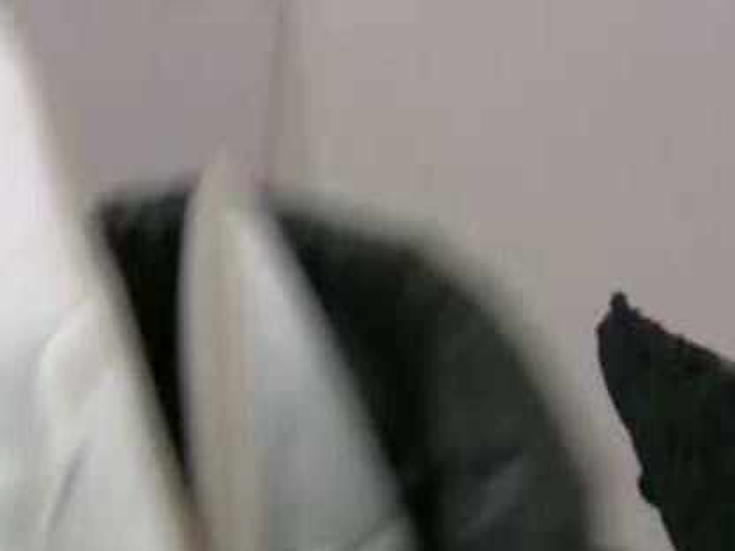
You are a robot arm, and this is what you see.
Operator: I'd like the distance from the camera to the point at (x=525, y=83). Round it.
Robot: 97 cm
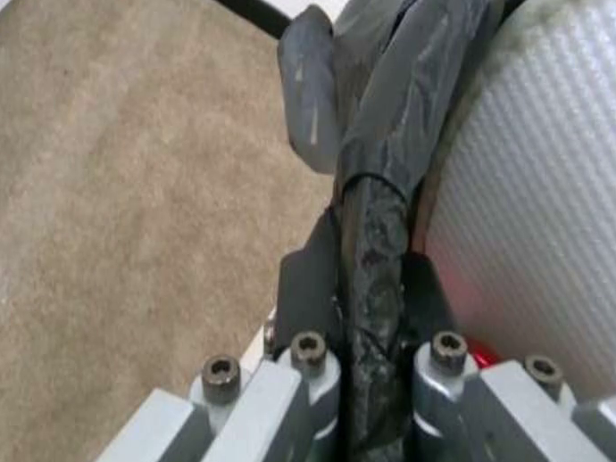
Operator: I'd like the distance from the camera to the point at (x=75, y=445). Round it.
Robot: 49 cm
